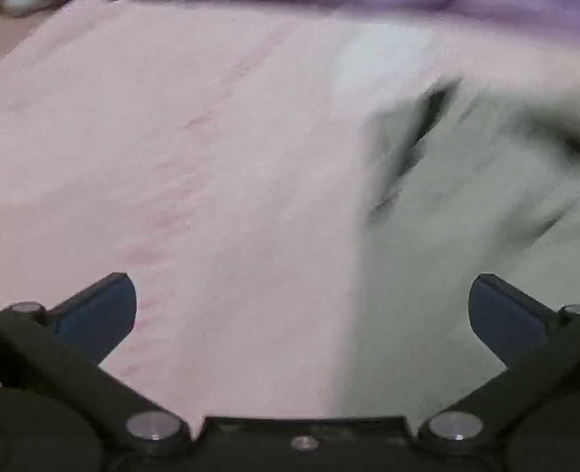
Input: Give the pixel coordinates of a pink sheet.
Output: x=131, y=144
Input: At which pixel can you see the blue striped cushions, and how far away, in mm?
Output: not found
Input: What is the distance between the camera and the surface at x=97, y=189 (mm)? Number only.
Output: 346
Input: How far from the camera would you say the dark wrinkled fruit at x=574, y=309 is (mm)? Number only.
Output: not in view
